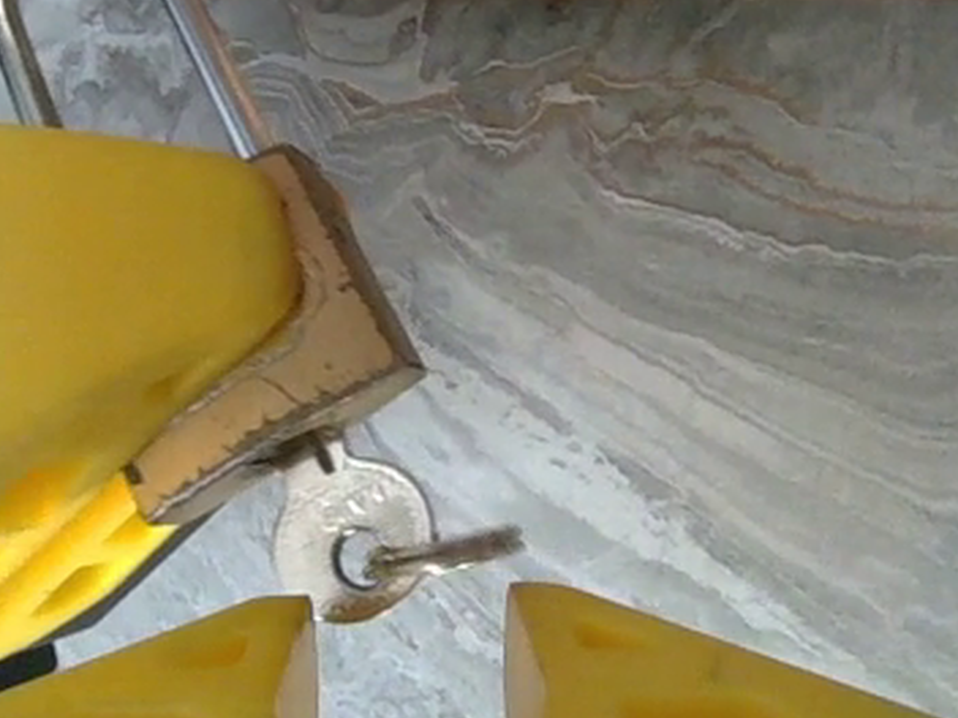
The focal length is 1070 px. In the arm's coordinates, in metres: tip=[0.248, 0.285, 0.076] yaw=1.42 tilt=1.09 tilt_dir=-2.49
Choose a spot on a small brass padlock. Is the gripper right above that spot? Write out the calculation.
Small brass padlock: at (311, 357)
Spot straight below the gripper: (813, 592)
Error right in the image ~ -0.002 m
Error up in the image ~ 0.025 m
Image right, in the arm's axes = (cos(yaw), sin(yaw)) = (cos(1.42), sin(1.42)) = (0.150, 0.989)
Image up, in the arm's axes = (-sin(yaw), cos(yaw)) = (-0.989, 0.150)
Move = error right * image right + error up * image up = -0.002 * (0.150, 0.989) + 0.025 * (-0.989, 0.150) = (-0.025, 0.002) m
Target = tip + move = (0.248, 0.285) + (-0.025, 0.002) = (0.223, 0.287) m
Distance to move = sqrt((-0.025)**2 + 0.002**2) = 0.025 m
Lined up (within 0.02 m)? 0.025 >= 0.02, so no
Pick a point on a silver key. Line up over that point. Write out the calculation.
Silver key: at (347, 526)
Spot straight below the gripper: (813, 592)
Error right in the image ~ -0.011 m
Error up in the image ~ 0.010 m
Image right, in the arm's axes = (cos(yaw), sin(yaw)) = (cos(1.42), sin(1.42)) = (0.150, 0.989)
Image up, in the arm's axes = (-sin(yaw), cos(yaw)) = (-0.989, 0.150)
Move = error right * image right + error up * image up = -0.011 * (0.150, 0.989) + 0.010 * (-0.989, 0.150) = (-0.012, -0.009) m
Target = tip + move = (0.248, 0.285) + (-0.012, -0.009) = (0.236, 0.276) m
Distance to move = sqrt((-0.012)**2 + (-0.009)**2) = 0.015 m
Lined up before moving (within 0.02 m)? 0.015 < 0.02, so yes
